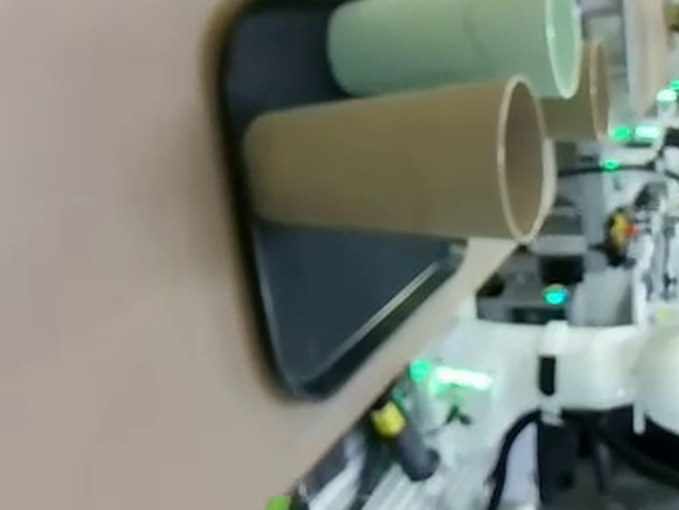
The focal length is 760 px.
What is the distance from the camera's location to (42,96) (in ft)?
1.01

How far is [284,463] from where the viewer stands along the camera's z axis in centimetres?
47.5

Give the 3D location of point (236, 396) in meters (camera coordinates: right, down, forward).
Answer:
(-0.061, 0.081, 0.433)

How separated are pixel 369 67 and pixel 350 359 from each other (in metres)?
0.20

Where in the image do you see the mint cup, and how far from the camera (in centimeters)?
(444, 40), 46.0 centimeters

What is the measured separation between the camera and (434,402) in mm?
990

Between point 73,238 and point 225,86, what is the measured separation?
0.13 metres

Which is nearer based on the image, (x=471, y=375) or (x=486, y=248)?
(x=486, y=248)

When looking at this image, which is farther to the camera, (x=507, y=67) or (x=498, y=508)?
(x=498, y=508)

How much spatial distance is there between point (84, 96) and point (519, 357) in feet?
2.50

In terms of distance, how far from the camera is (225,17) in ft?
1.37

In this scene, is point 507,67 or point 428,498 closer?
point 507,67

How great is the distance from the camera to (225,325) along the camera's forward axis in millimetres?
427

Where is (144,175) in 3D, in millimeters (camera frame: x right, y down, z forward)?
(-97, -38, 368)

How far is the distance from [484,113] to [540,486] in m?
2.34

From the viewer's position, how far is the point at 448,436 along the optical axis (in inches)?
40.28

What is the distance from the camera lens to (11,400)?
0.978 ft

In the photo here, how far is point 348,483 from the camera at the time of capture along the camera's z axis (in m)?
0.84

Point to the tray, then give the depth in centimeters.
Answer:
[340,323], 53.6 centimeters
